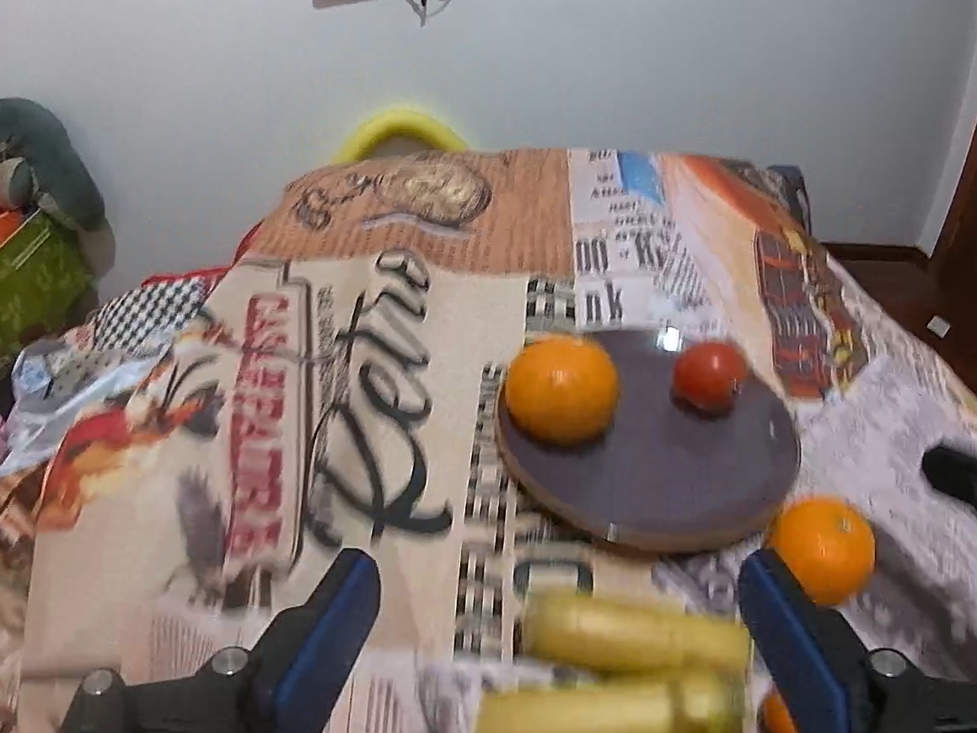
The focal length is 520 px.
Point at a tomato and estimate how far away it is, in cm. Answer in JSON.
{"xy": [711, 372], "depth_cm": 32.2}
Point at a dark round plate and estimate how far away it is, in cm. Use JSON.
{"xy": [669, 478], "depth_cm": 30.3}
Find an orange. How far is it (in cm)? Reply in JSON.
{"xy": [819, 536], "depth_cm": 23.6}
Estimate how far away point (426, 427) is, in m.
0.324
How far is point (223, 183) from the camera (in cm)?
104.5
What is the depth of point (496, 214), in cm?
51.3
